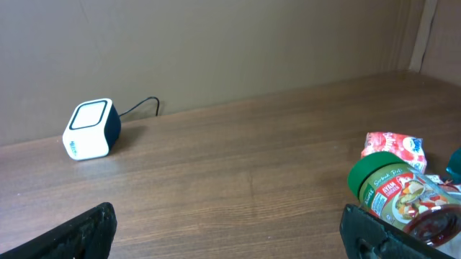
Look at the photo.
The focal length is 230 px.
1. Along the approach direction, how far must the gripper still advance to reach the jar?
~9.6 centimeters
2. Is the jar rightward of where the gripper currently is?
yep
